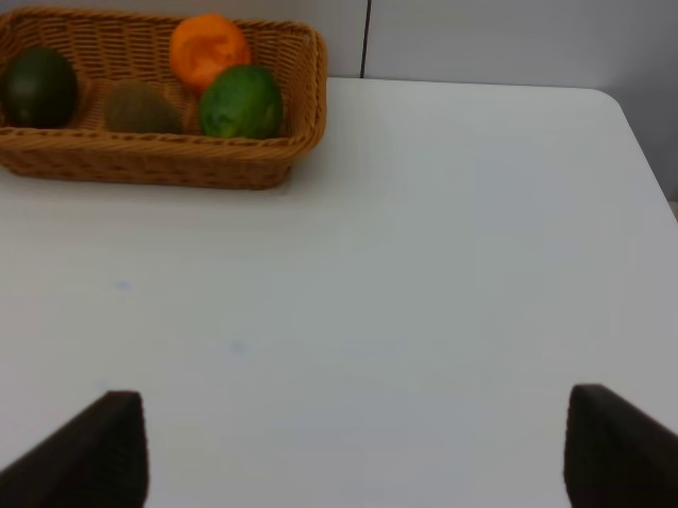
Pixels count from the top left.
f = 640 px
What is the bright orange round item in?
A woven basket
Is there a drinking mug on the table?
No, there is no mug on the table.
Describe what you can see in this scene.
A brown woven basket sits at the back left of a white table, holding an orange item and several green or brownish-green items that look like fruit or vegetables. The rest of the tabletop is empty. Two dark, blurry gripper fingers show at the bottom corners.
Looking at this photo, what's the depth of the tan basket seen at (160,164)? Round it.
The depth is 51 cm.
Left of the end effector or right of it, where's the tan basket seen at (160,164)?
Should be left.
